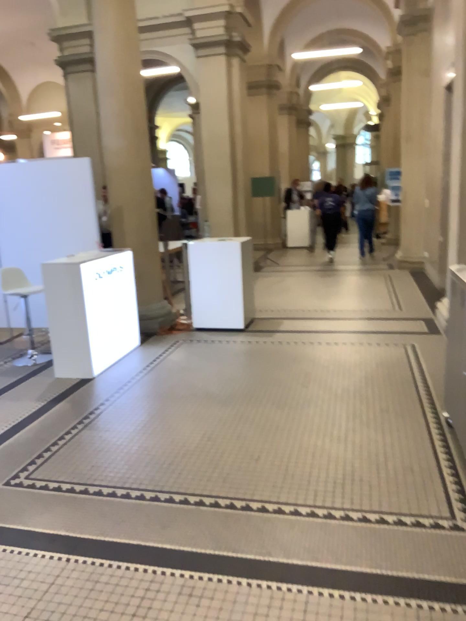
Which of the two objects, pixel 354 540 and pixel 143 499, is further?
pixel 143 499

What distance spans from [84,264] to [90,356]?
79 centimetres

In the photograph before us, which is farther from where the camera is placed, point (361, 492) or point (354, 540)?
point (361, 492)

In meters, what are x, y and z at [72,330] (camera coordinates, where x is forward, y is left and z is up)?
(4.45, 1.37, -0.18)

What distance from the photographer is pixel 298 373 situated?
4383mm

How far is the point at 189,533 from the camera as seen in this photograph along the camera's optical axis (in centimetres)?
237

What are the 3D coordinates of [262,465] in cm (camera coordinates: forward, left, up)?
(294, -16, -88)

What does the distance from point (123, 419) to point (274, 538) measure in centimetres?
166

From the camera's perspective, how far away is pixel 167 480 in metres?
2.83

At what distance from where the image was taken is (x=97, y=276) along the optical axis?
462 cm

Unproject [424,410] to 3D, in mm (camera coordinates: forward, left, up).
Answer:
(3543, -1291, -686)

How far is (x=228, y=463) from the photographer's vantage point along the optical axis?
2984 mm

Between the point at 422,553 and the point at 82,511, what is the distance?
158 centimetres

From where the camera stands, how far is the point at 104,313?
4.75m

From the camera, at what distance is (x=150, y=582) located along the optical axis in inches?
82.8

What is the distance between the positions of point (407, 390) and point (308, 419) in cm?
90

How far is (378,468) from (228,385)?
1.61m

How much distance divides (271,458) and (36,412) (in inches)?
73.8

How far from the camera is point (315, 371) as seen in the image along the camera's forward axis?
14.5 feet

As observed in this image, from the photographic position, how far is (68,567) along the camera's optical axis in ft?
7.25
